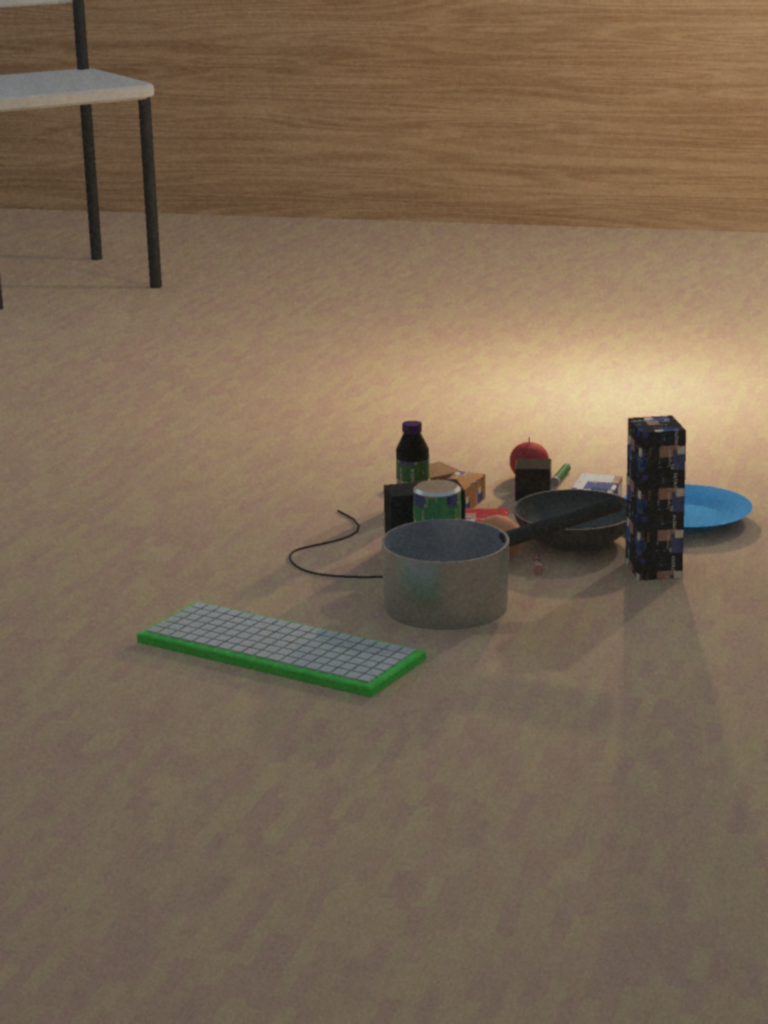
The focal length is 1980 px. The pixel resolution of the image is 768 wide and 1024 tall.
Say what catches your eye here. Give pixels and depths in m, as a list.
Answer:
- block (532, 476): 3.043 m
- keyboard (283, 648): 2.491 m

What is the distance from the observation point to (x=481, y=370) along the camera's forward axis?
379.7cm

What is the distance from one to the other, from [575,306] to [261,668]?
6.587 feet

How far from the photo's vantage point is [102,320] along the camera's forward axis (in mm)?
4260

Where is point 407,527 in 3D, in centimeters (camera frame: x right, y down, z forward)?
(3.2, 2.1, 268.9)

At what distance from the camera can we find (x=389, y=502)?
2806 mm

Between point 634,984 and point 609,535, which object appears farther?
point 609,535

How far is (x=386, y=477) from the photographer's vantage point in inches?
125.51

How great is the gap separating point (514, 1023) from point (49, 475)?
1724 millimetres

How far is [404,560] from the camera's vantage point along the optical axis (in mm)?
2566

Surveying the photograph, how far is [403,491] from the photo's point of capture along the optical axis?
9.225 ft

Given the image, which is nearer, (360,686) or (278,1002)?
(278,1002)

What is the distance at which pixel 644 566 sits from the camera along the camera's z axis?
272.2cm

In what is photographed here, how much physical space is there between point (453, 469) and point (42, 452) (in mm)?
728

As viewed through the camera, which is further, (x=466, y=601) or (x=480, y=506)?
(x=480, y=506)

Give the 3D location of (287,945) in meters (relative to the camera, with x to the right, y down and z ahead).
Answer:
(-0.091, 0.408, 1.861)

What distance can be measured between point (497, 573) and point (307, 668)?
30.8 centimetres

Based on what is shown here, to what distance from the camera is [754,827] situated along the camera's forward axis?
2.056 meters
